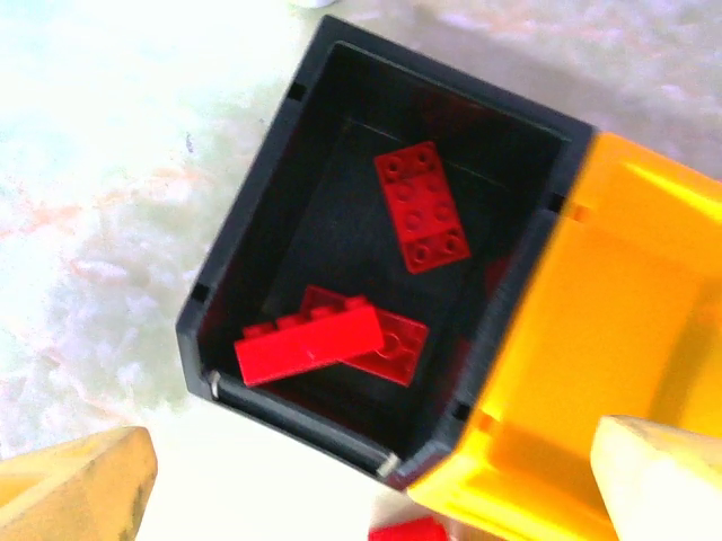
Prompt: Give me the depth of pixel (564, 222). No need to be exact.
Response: That's 7 inches.

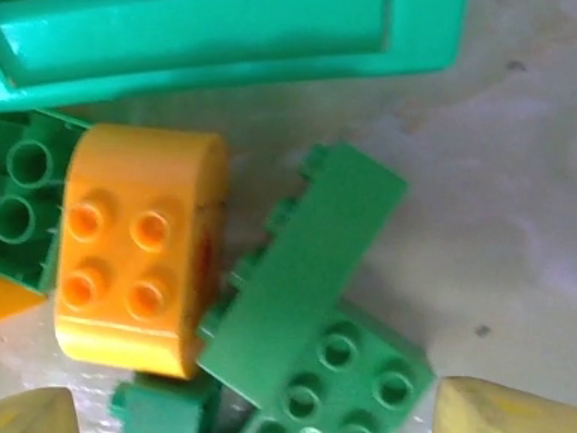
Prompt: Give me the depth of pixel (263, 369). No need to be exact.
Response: That's 5 inches.

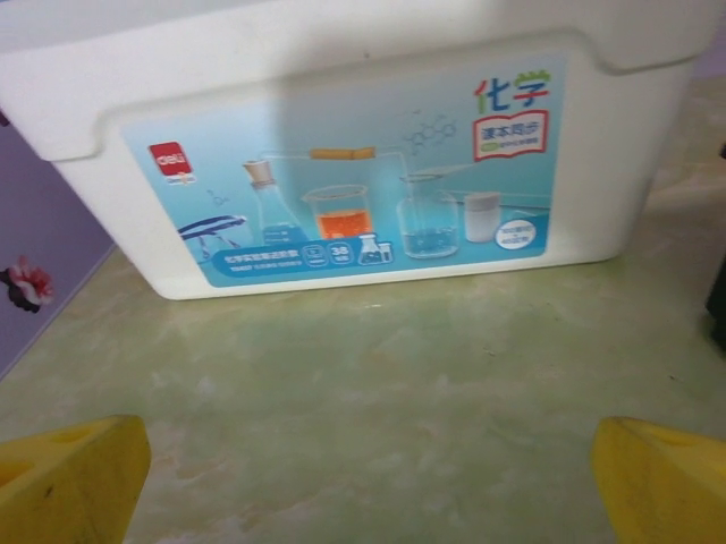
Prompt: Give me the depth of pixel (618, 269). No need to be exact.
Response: That's 9 inches.

